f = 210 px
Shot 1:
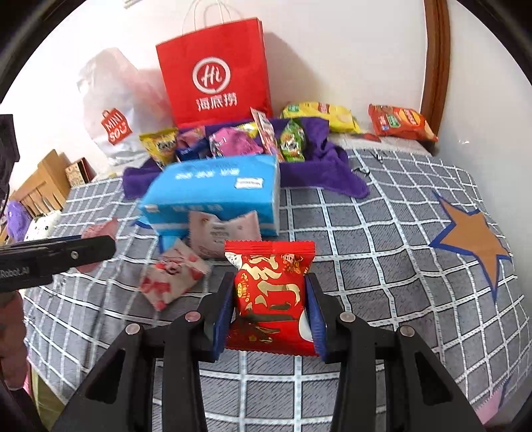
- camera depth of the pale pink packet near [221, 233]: 0.188 m.
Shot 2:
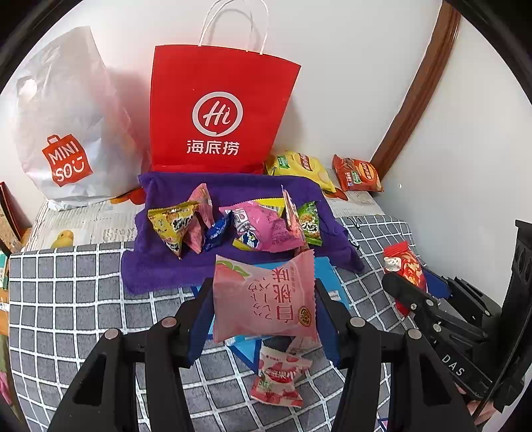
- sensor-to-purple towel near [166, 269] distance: 0.225 m.
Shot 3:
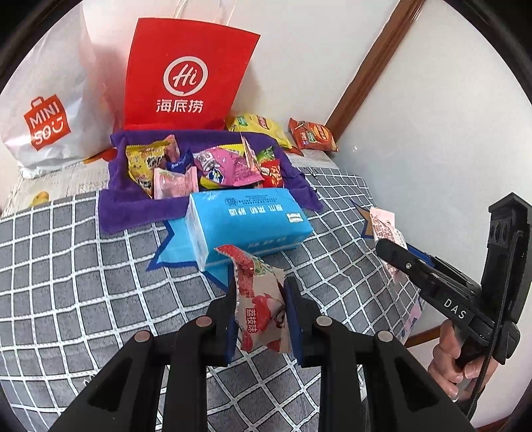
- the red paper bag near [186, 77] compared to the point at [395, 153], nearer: The red paper bag near [186, 77].
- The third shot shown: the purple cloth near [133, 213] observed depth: 0.223 m.
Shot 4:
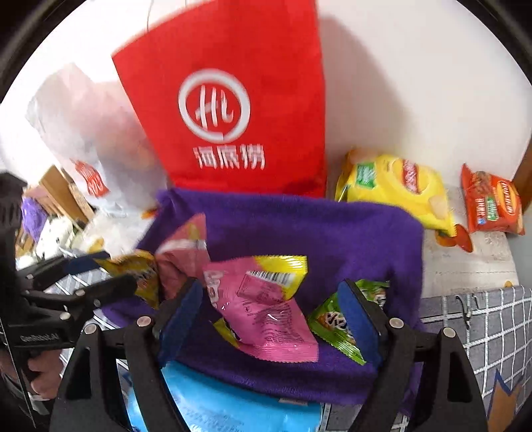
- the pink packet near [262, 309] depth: 0.143 m.
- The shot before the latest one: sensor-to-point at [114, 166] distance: 0.243 m.
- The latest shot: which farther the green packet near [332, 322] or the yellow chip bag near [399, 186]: The yellow chip bag.
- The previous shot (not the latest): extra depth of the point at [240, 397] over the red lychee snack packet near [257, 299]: 0.059 m.
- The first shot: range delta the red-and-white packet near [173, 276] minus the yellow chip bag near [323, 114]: -0.226 m.
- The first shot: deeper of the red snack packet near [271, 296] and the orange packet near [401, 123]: The orange packet.
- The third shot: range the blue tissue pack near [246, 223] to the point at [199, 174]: 0.141 m.
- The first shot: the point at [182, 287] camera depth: 0.179 m.
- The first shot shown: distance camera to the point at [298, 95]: 0.450 m.
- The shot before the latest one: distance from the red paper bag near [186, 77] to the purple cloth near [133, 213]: 0.267 m.
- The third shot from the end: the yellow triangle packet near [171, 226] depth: 0.236 m.
